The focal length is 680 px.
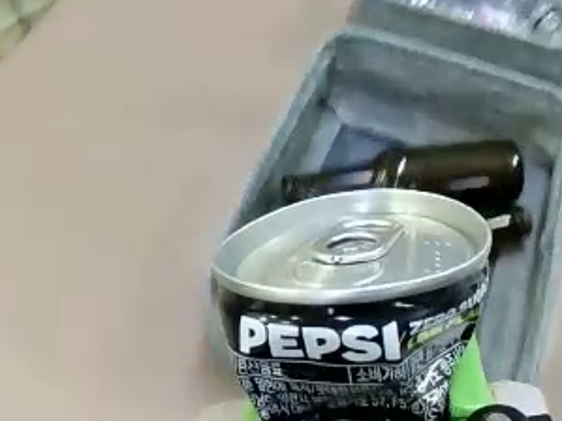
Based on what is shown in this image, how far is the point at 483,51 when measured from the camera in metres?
0.580

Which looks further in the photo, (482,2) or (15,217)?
(482,2)

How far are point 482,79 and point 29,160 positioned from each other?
39.9 centimetres

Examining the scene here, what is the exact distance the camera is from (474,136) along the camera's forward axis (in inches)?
22.96

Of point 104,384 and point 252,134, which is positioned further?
point 252,134

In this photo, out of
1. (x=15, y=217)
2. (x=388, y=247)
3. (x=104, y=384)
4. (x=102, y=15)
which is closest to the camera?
(x=388, y=247)

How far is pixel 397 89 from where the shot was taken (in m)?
0.581

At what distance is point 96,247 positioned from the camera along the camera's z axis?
1.745 ft

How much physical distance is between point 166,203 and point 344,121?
0.173m

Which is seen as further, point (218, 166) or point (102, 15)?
point (102, 15)

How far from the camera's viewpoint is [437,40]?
0.591m

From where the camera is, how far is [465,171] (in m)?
0.461

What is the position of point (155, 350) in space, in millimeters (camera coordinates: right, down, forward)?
(-92, 103, 487)

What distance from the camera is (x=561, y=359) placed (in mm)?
498

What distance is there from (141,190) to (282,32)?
23.4 cm

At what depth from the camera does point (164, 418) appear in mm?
458

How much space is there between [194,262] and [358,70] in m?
0.218

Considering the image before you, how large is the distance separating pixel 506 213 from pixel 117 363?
1.016 ft

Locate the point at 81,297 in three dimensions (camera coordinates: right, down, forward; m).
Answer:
(-0.154, 0.068, 0.506)

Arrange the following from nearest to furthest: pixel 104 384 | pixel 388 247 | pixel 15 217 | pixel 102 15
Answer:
1. pixel 388 247
2. pixel 104 384
3. pixel 15 217
4. pixel 102 15

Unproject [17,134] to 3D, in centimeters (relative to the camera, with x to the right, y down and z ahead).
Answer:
(-24.4, -6.9, 59.3)

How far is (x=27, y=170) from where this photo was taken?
0.571m

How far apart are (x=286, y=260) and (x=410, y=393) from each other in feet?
0.104
